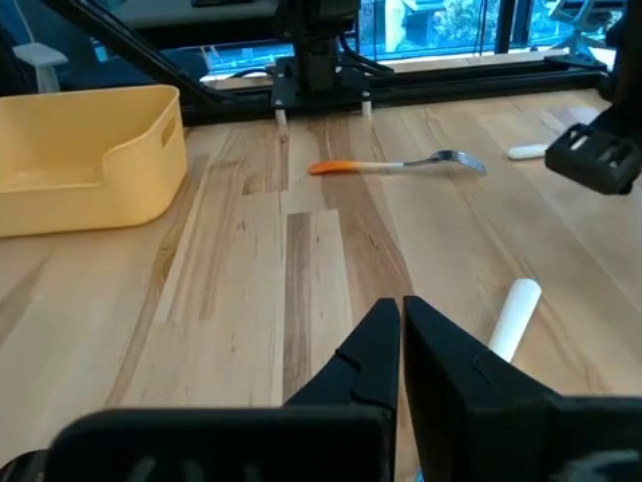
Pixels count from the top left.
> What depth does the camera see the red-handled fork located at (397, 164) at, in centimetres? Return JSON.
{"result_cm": 42.6}
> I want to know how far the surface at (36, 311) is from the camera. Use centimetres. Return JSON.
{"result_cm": 31.9}
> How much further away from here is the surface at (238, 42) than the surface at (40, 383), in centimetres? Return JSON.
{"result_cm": 58.8}
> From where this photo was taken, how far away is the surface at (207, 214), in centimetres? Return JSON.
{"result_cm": 39.5}
